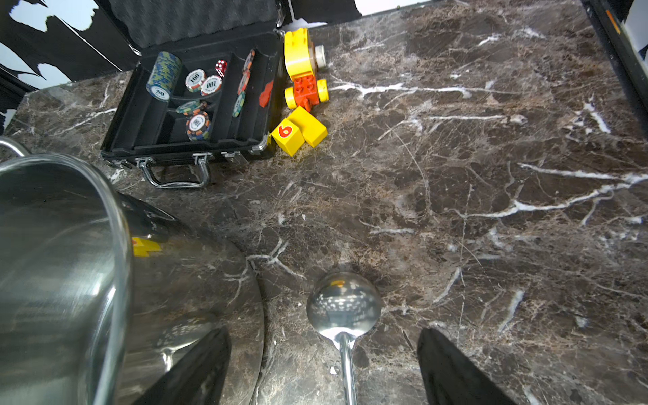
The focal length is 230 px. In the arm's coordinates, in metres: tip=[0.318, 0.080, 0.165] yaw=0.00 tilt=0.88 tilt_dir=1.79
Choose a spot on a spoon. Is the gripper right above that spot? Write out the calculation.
Spoon: at (345, 304)
Spot straight below the gripper: (354, 321)
Offset right in the picture ≈ -0.008 m
Offset up in the picture ≈ 0.013 m
Picture right, in the arm's axes = (cos(yaw), sin(yaw)) = (cos(0.00), sin(0.00)) = (1.000, 0.000)
Picture up, in the arm's axes = (-sin(yaw), cos(yaw)) = (0.000, 1.000)
Move = offset right × picture right + offset up × picture up = -0.008 × (1.000, 0.000) + 0.013 × (0.000, 1.000) = (-0.008, 0.013) m
Goal = tip + move = (0.318, 0.080) + (-0.008, 0.013) = (0.310, 0.093) m
Length of the move = √((-0.008)² + 0.013²) = 0.015 m
Lined up (within 0.02 m)? 0.015 < 0.02, so yes
